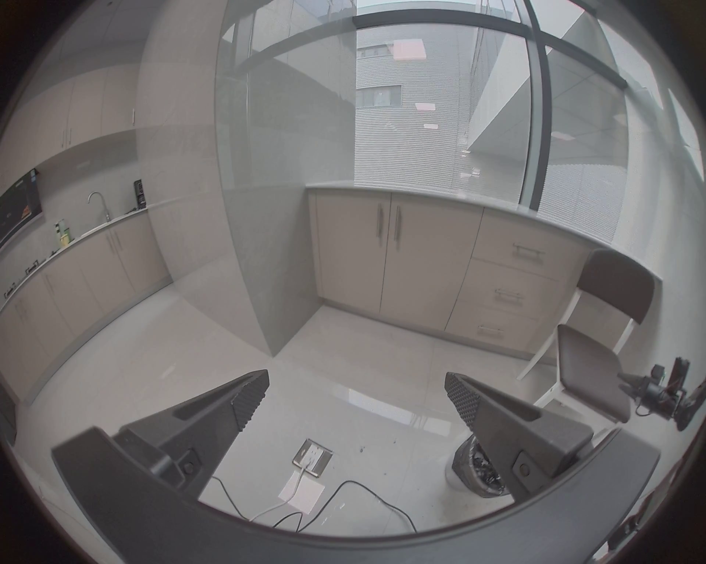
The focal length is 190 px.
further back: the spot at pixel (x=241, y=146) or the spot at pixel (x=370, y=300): the spot at pixel (x=370, y=300)
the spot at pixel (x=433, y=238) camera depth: 757 millimetres
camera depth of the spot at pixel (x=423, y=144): 990 millimetres
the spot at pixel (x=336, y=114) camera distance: 873 millimetres
